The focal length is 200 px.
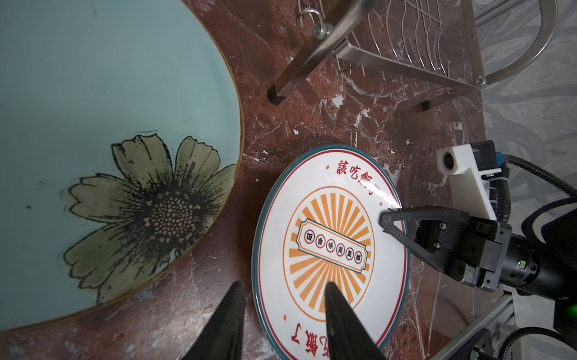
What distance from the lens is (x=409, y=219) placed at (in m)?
0.24

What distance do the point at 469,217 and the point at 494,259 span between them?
1.75 inches

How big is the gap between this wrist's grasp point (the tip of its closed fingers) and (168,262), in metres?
0.07

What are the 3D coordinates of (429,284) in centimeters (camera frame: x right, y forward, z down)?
(22.4, 31.9, 15.5)

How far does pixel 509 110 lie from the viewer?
554 millimetres

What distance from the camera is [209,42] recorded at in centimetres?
14.4

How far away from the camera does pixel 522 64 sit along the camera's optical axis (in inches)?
10.15

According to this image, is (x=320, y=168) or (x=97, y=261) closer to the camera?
(x=97, y=261)

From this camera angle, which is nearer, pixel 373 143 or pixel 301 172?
pixel 301 172

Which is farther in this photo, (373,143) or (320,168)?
(373,143)

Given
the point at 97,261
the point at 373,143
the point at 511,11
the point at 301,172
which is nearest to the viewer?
the point at 97,261

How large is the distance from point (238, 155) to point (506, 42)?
844 mm

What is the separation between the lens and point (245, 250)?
0.555 ft

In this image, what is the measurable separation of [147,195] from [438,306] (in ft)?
1.41

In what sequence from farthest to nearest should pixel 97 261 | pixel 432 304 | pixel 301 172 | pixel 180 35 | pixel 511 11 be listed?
pixel 511 11 → pixel 432 304 → pixel 301 172 → pixel 180 35 → pixel 97 261

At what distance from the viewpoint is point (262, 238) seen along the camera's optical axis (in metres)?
0.15

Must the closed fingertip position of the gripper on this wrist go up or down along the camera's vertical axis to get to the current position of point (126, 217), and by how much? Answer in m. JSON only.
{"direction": "up", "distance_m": 0.029}

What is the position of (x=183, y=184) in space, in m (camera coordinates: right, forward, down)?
(-0.071, 0.138, 0.003)

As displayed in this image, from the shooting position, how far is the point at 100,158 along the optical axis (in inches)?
4.72

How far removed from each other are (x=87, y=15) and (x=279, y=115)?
14.1 cm

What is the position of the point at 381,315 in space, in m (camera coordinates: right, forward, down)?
(0.106, 0.226, 0.142)

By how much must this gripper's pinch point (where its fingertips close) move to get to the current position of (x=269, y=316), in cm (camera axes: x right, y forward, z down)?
(-1.3, 6.3, 4.8)

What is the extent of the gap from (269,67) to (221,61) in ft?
0.21

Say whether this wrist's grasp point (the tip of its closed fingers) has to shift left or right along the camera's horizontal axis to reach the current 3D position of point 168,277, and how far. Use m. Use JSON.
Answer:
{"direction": "left", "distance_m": 0.081}

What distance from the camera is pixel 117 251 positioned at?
11.6 cm

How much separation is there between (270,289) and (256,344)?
0.148ft

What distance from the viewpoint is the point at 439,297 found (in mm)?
334
